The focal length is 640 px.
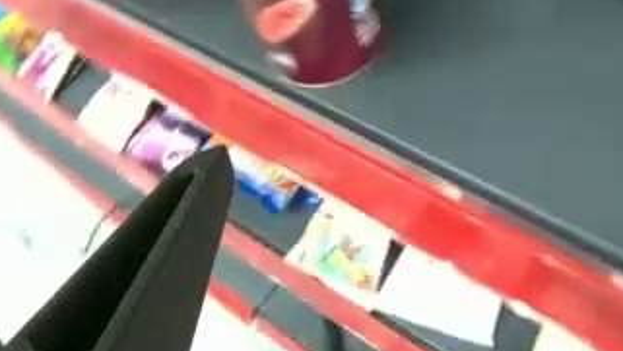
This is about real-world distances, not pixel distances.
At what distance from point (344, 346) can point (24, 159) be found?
1.03 m

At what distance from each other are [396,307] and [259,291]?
56.9 cm

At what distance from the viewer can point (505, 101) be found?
0.29 metres

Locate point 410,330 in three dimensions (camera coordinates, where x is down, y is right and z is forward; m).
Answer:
(0.166, 0.106, 0.672)

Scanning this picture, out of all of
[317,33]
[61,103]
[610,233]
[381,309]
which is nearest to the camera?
[610,233]

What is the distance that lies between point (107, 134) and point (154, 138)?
3.30 inches

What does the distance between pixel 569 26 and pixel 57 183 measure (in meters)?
1.53

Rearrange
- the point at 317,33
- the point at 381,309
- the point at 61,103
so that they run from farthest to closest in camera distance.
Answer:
the point at 61,103
the point at 381,309
the point at 317,33

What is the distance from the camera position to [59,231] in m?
1.58

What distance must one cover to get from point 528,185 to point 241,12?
20.6 centimetres

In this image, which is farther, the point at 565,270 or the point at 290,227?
the point at 290,227

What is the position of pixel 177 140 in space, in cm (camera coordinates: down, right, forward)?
(-4.6, -17.4, 90.3)

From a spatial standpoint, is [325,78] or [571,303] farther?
[325,78]

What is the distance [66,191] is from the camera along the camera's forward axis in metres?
1.62

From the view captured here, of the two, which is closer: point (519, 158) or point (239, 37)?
point (519, 158)

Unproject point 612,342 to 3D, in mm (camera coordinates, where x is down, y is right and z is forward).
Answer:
(68, 122, 242)

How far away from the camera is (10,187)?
1698 millimetres

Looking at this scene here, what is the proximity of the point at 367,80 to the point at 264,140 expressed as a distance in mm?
69

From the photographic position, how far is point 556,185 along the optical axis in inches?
10.09

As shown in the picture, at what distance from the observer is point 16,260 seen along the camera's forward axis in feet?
5.20

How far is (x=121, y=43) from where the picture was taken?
0.42 metres

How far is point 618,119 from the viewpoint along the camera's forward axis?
266 millimetres

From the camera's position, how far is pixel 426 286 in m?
0.67
